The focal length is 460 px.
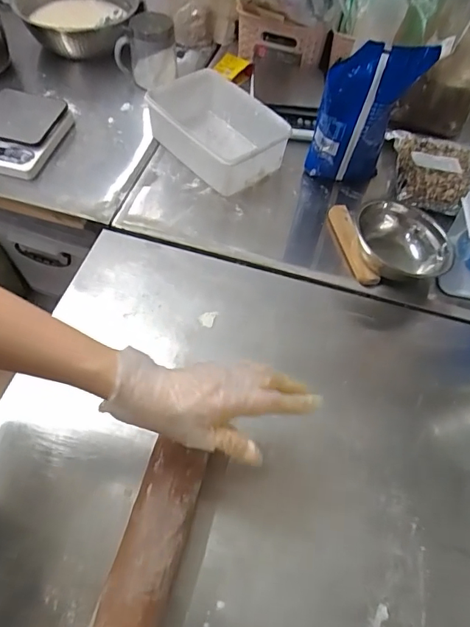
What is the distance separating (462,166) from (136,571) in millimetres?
743

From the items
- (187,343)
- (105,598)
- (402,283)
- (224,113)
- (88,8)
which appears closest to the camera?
(105,598)

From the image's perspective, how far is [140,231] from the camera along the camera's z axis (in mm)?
697

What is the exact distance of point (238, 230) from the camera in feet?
2.327

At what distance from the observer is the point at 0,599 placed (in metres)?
0.434

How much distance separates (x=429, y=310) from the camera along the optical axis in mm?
643

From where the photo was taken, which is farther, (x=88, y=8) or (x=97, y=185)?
(x=88, y=8)

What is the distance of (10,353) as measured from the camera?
0.377m

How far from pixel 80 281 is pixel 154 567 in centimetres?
38.5

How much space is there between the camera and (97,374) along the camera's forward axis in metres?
0.388

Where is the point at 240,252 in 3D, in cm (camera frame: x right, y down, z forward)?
(0.9, -9.1, 68.3)

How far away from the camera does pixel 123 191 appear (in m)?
0.735

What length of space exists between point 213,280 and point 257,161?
241mm

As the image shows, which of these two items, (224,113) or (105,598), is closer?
(105,598)

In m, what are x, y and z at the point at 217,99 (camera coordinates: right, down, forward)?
(-0.032, -0.382, 0.815)

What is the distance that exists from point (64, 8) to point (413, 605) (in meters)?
1.115

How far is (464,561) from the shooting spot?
47.5cm

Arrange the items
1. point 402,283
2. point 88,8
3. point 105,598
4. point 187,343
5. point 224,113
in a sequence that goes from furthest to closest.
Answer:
point 88,8 > point 224,113 > point 402,283 > point 187,343 > point 105,598

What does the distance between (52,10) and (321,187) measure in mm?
632

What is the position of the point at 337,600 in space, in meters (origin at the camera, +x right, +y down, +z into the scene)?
(0.102, 0.286, 0.455)

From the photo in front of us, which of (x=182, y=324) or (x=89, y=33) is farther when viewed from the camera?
(x=89, y=33)

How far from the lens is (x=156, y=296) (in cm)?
63.8

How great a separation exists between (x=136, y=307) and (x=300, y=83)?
0.622 metres
